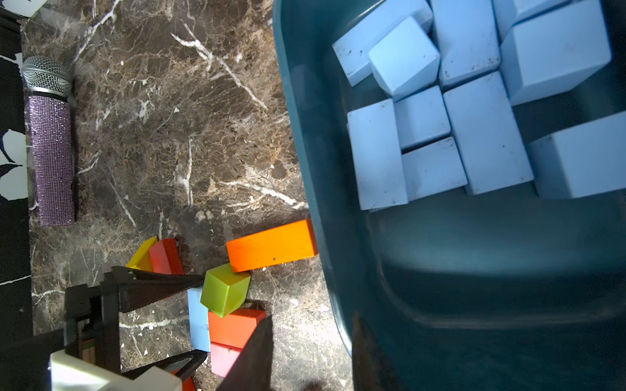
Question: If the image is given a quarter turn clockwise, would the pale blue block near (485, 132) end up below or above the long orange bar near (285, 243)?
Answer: below

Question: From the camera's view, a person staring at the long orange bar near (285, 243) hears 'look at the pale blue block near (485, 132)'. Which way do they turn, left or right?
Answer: right

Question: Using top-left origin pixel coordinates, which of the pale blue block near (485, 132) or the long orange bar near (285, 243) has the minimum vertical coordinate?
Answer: the pale blue block

